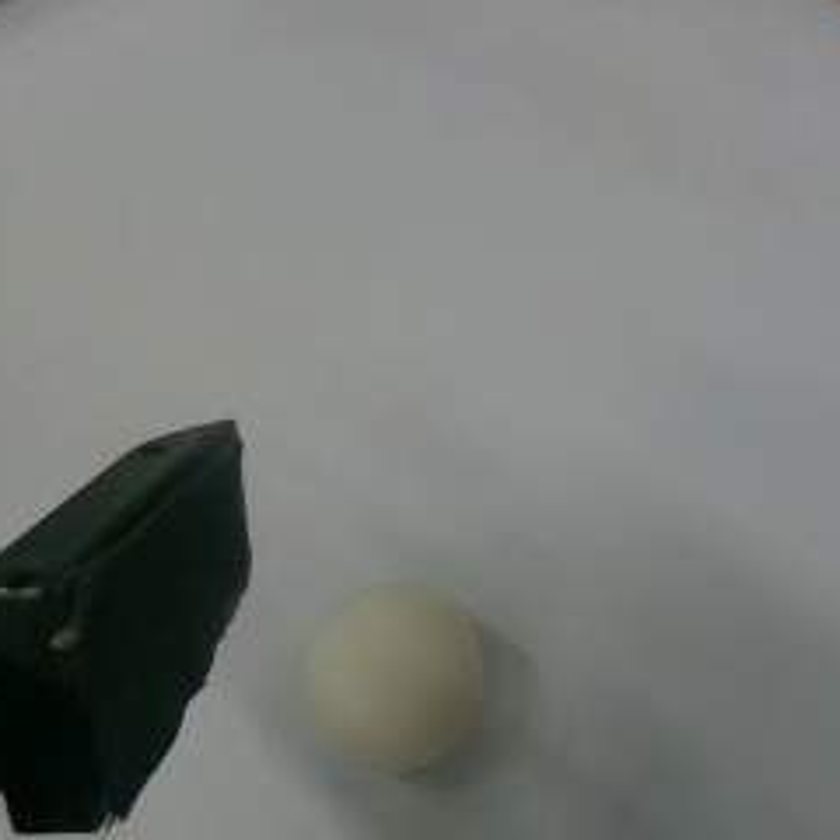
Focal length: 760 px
Query: How wide must the gripper open to fit around the white ball located at (x=397, y=649) in millimetres? A rough figure will do.
Result: approx. 38 mm
Query: I want to know how far the white ball located at (x=397, y=649) is from the camera. Measure in millimetres. A rough figure will do.
Result: approx. 162 mm
